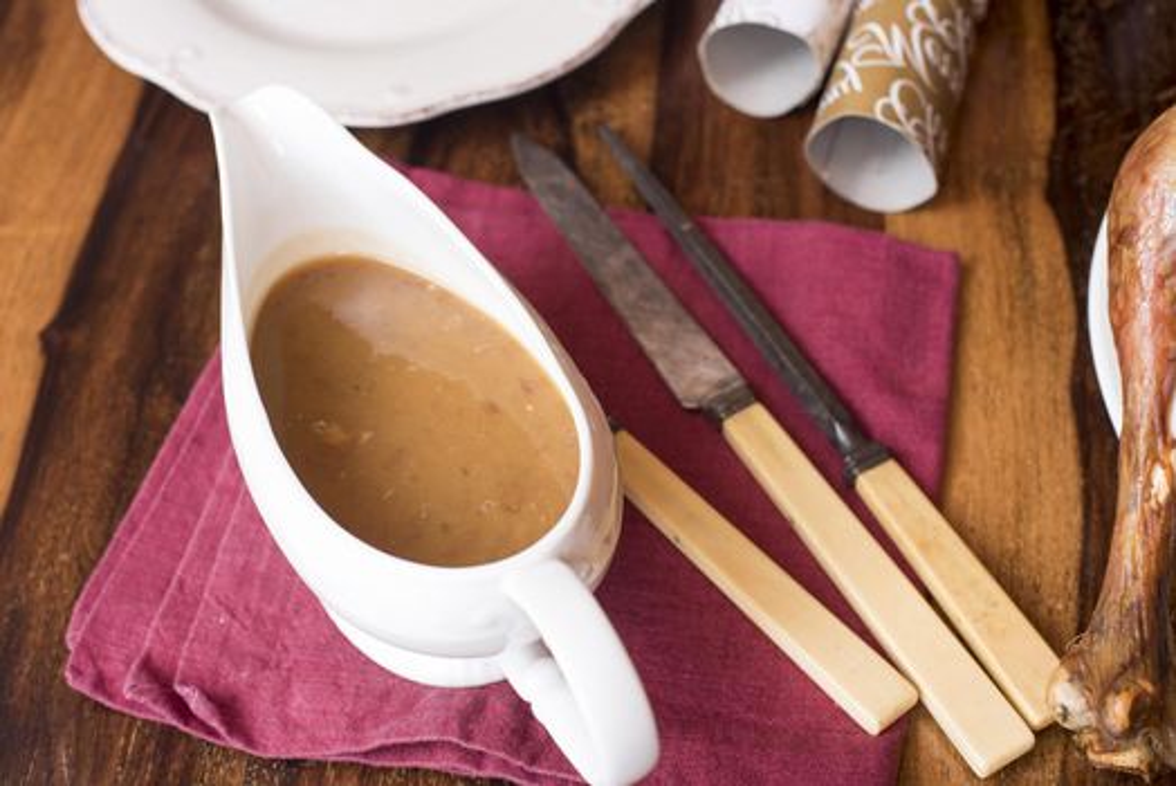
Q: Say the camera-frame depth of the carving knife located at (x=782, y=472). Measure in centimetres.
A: 61.8 centimetres
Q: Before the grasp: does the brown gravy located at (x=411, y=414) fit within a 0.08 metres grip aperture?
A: yes
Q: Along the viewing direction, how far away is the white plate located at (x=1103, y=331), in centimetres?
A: 63.2 centimetres
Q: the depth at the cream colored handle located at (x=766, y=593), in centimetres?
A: 59.4 centimetres
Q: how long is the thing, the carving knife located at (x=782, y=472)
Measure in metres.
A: 0.223 metres
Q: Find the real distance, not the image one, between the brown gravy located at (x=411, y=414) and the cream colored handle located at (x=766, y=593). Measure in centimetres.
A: 11.0 centimetres
